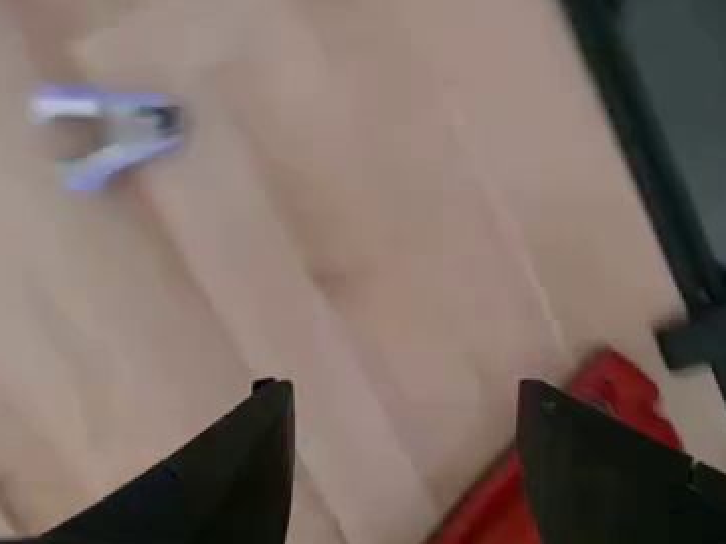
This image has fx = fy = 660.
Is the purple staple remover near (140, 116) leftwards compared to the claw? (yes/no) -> yes
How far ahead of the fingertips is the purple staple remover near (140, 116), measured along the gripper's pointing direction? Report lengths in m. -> 0.183
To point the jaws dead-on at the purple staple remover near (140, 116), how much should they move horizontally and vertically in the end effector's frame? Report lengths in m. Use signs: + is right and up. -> -0.098, 0.035
